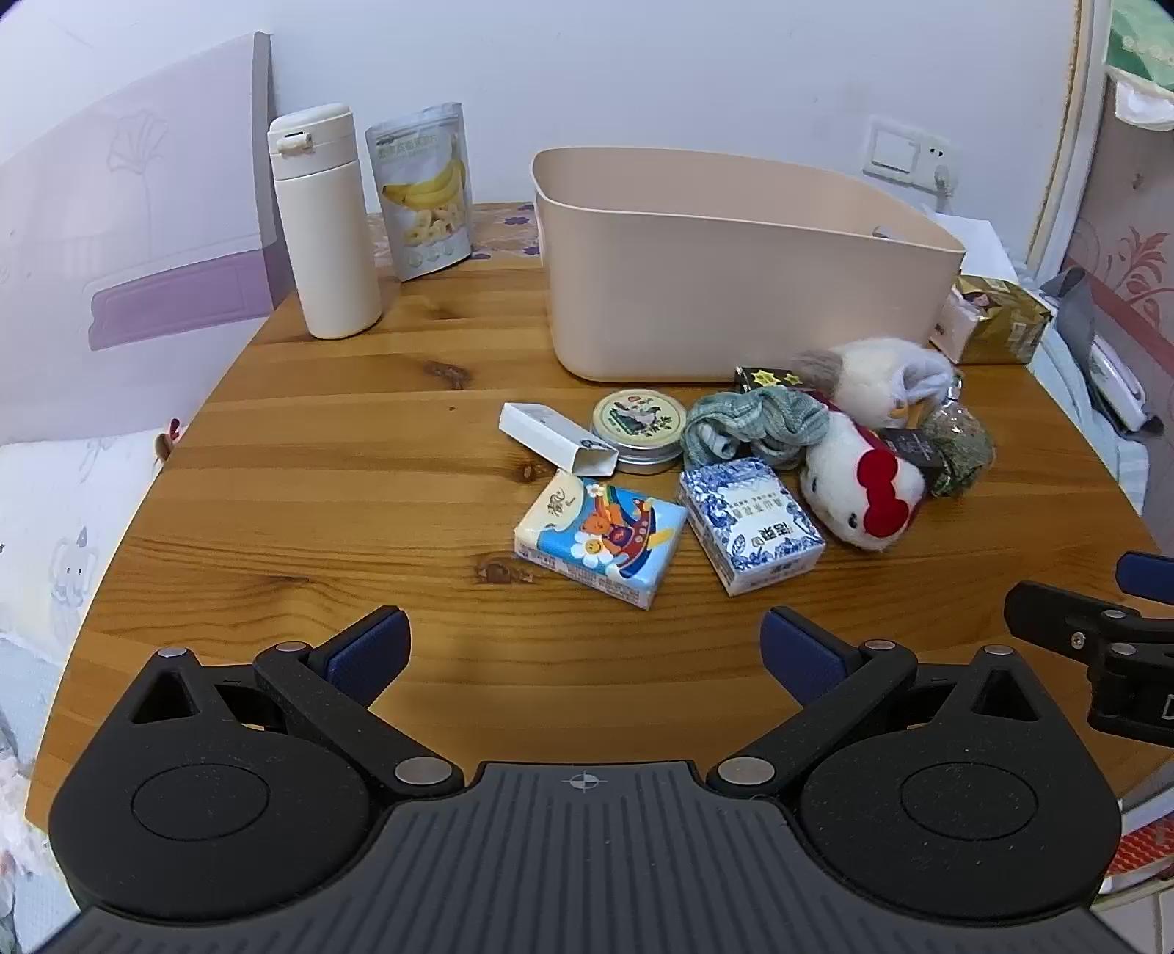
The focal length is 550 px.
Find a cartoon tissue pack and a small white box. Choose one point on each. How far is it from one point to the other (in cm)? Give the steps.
Cartoon tissue pack: pixel (601, 534), depth ≈ 22.9 cm
Small white box: pixel (552, 435), depth ≈ 26.2 cm
Offset in the image plane ≈ 5.0 cm
Depth offset = 26.2 - 22.9 = 3.3 cm
Straight-line distance = √(offset in the image plane² + depth offset²) = √(5.0² + 3.3²) = 6.0 cm
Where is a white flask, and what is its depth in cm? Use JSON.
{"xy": [312, 144], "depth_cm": 27.6}
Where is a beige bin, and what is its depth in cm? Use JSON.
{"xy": [687, 266], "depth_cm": 27.1}
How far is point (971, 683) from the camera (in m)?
0.071
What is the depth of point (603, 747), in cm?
18.6
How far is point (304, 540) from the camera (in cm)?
25.0
